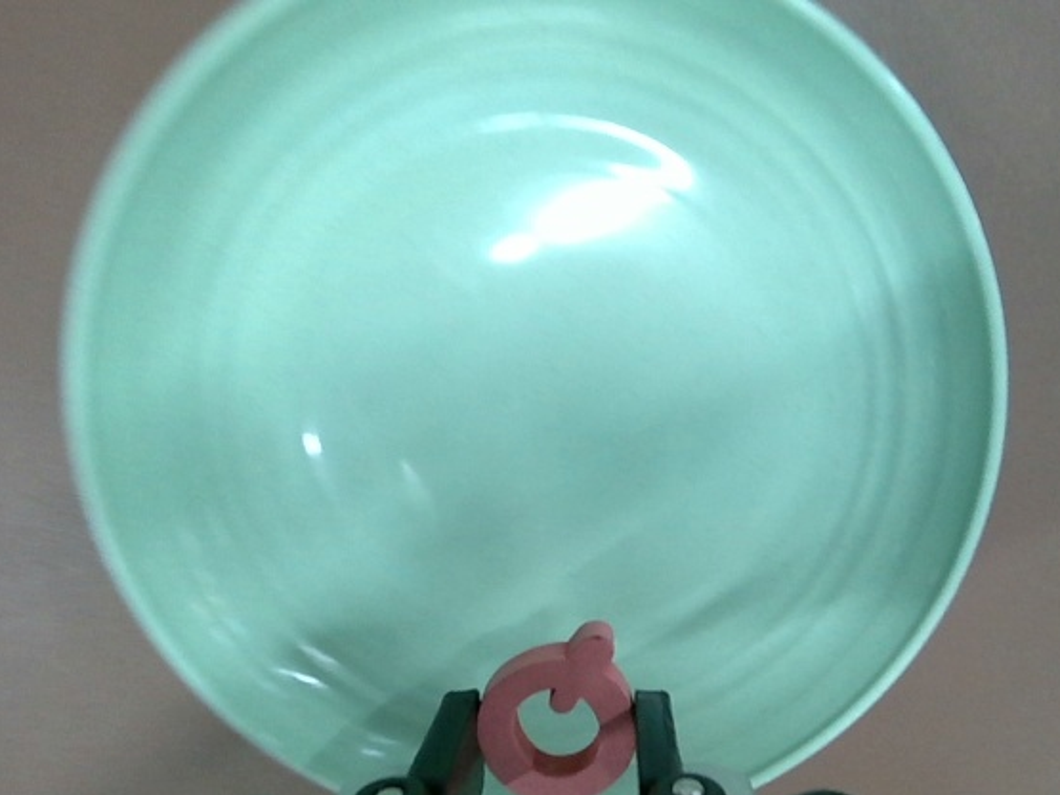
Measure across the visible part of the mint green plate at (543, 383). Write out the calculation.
Actual size ≈ 19.8 cm
Opposite edges: (63, 398), (1007, 398)
Size in pixels = 1007 − 63 = 944 px
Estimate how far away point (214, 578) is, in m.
0.173
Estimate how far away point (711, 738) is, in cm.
18.9
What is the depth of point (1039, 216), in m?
0.174
